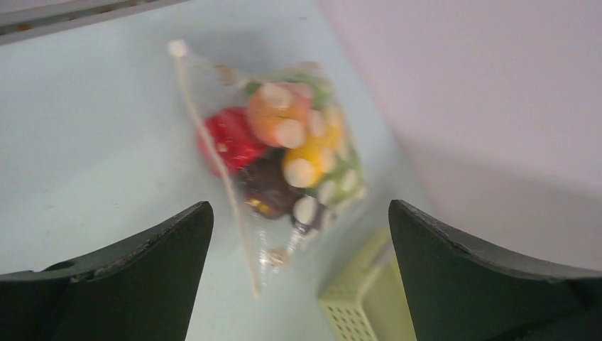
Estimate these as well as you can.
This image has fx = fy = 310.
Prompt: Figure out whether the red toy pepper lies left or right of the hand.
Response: left

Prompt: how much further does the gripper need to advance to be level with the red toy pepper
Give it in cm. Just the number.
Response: 14.2

